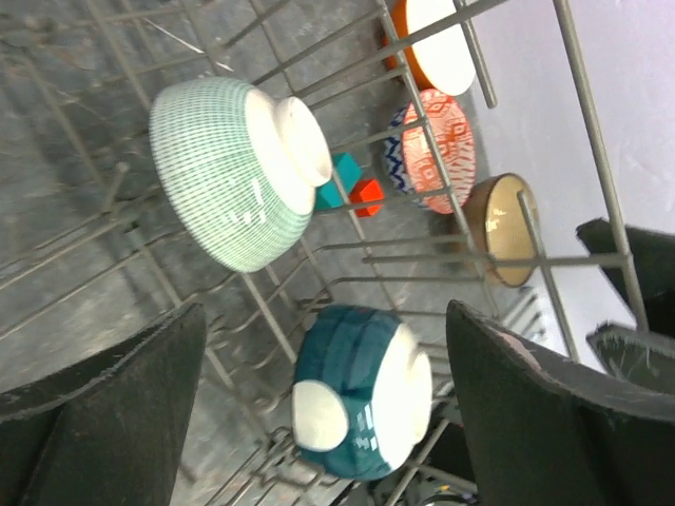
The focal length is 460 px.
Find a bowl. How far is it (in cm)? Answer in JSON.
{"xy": [361, 389], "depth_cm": 25.7}
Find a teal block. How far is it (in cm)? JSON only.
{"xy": [330, 200], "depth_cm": 37.8}
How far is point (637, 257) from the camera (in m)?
0.247
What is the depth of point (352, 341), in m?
0.273
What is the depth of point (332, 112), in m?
0.414
